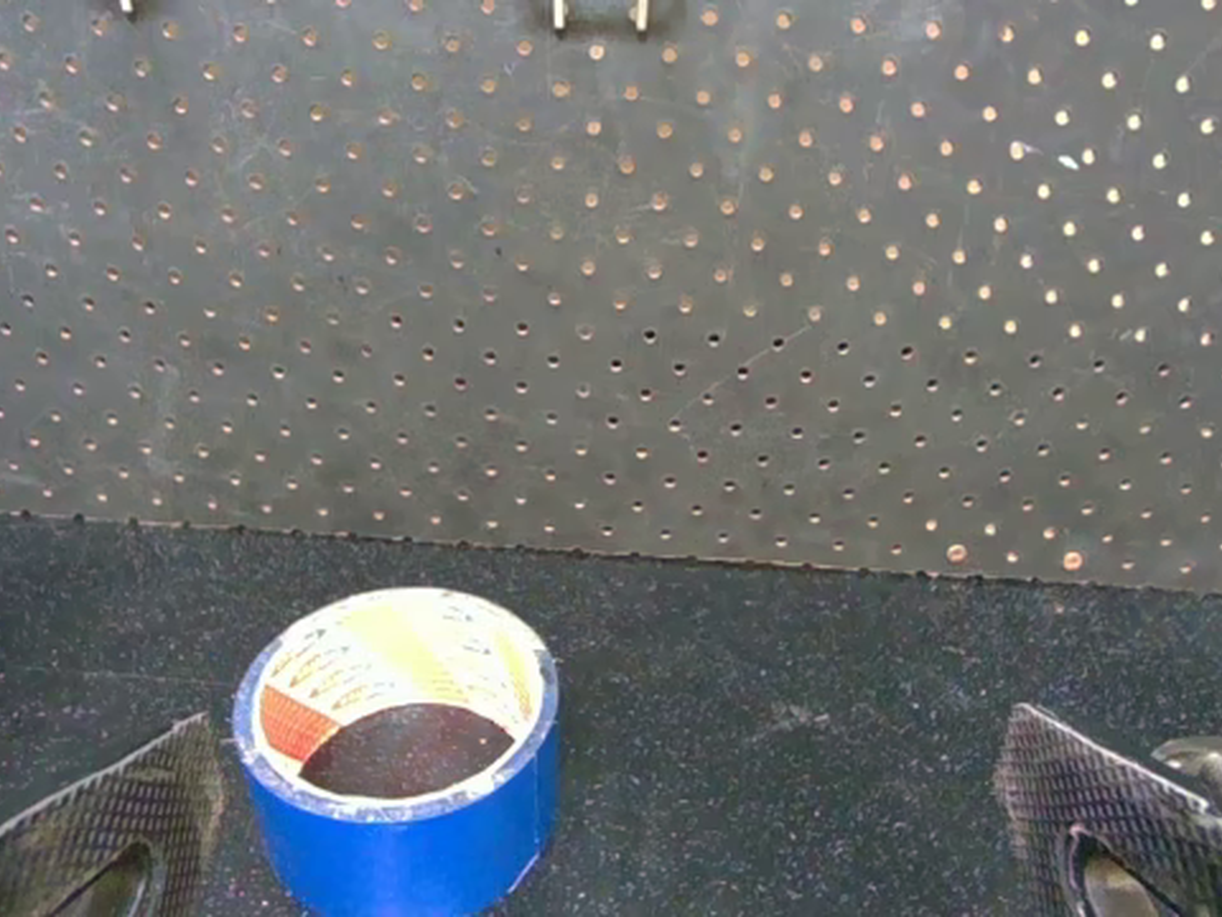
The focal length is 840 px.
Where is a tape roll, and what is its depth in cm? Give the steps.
Position in the image: (431, 852)
Edges: (240, 751), (556, 751)
Size in the image = 556 - 240 = 316 px
Actual size ≈ 8.5 cm
Depth = focal length · actual size / size in the image = 840 · 8.5 / 316 = 22.6 cm
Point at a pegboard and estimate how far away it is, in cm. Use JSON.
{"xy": [925, 284], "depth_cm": 32.2}
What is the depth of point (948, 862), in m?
0.255
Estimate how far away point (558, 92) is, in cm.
30.1
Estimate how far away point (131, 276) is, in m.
0.338
